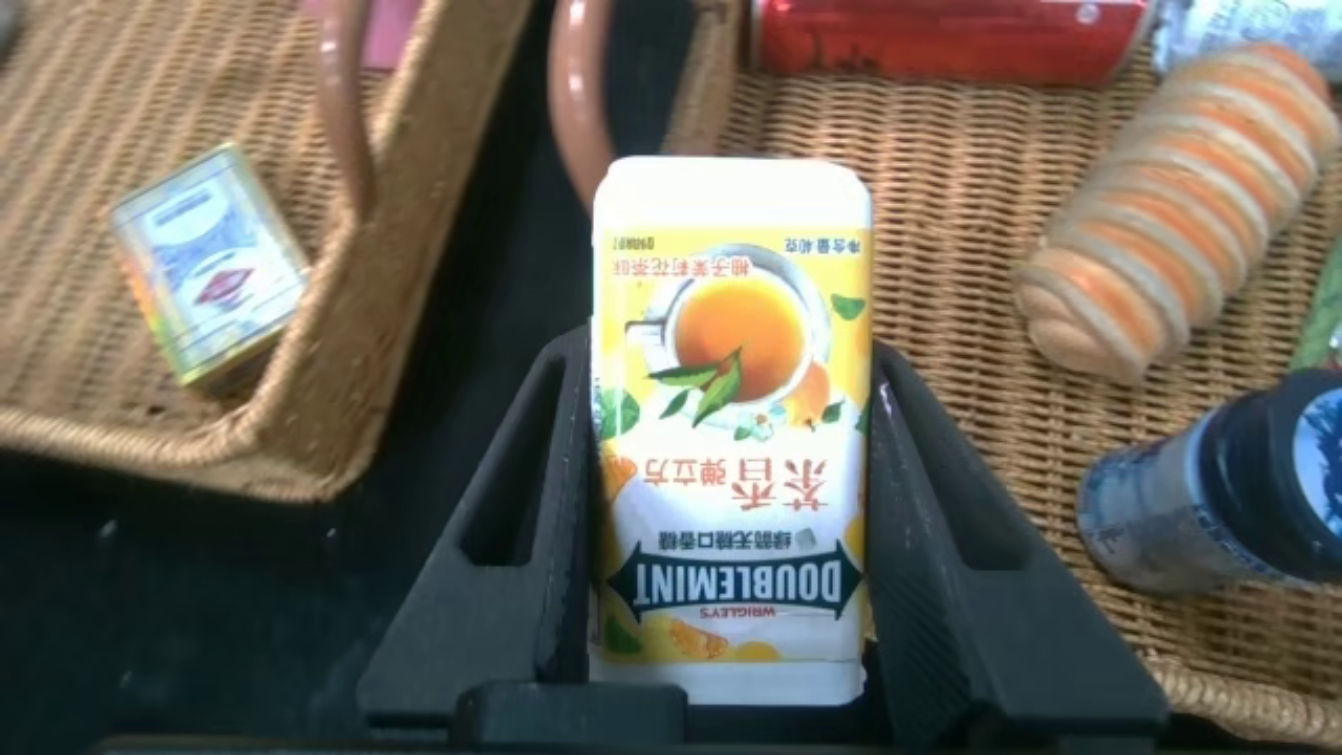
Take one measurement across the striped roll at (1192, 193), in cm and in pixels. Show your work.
True span ≈ 14.5 cm
Endpoints: (1059, 364), (1300, 57)
Span in the image = √((1300 − 1059)² + (364 − 57)²) = 390 px
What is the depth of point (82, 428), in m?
0.205
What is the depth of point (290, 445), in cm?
22.2
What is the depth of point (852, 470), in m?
0.097
